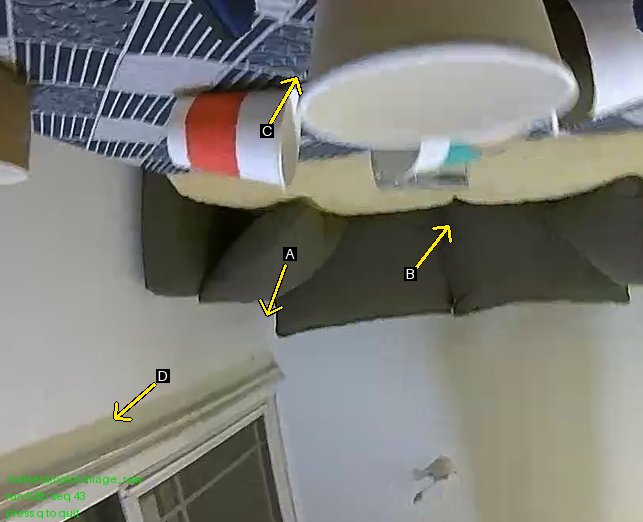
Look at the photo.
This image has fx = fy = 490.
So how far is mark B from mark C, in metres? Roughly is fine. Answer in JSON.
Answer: {"value_m": 1.10}
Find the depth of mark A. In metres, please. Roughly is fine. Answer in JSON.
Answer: {"value_m": 1.66}
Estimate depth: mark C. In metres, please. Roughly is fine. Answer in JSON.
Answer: {"value_m": 0.33}
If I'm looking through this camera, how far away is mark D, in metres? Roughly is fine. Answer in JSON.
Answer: {"value_m": 0.89}
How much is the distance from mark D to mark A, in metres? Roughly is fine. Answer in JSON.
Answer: {"value_m": 0.81}
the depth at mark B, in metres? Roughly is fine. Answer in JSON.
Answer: {"value_m": 1.36}
